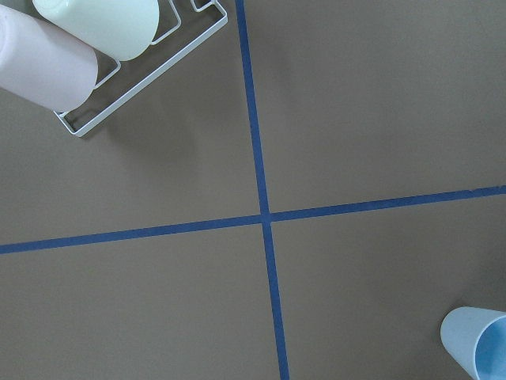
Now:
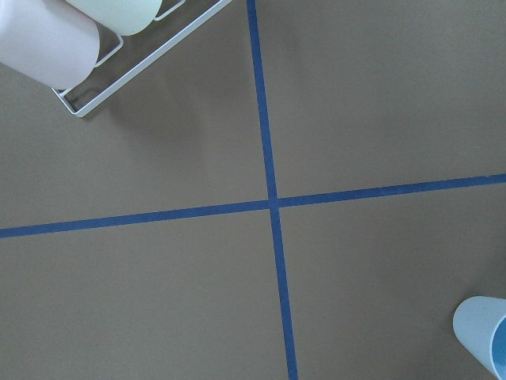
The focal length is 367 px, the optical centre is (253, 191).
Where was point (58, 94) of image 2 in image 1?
[59, 115]
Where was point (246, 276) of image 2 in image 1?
[239, 289]
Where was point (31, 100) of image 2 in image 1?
[32, 120]
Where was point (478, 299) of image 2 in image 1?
[464, 310]
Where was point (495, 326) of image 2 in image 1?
[478, 335]
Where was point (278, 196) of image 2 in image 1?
[270, 211]
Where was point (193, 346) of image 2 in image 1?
[188, 358]
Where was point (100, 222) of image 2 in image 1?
[97, 238]
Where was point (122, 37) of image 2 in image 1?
[120, 62]
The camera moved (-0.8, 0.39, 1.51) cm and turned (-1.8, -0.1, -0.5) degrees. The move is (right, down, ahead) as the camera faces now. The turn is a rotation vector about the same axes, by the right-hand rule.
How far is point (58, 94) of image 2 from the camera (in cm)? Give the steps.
Match in image 1: (59, 115)
Lens distortion: small
With the camera's turn undone = (59, 115) rotated by (1.8, 0.1, 0.5) degrees = (59, 101)
Shift in y = 101 - 94 = 7 px, too small to triangulate
Depth ≈ 40.7 cm
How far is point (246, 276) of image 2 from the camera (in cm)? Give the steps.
Match in image 1: (239, 289)
Lens distortion: small
With the camera's turn undone = (239, 289) rotated by (1.8, 0.1, 0.5) degrees = (239, 277)
Shift in x = 239 - 246 = -7 px, too small to triangulate
Depth ≈ 40.3 cm
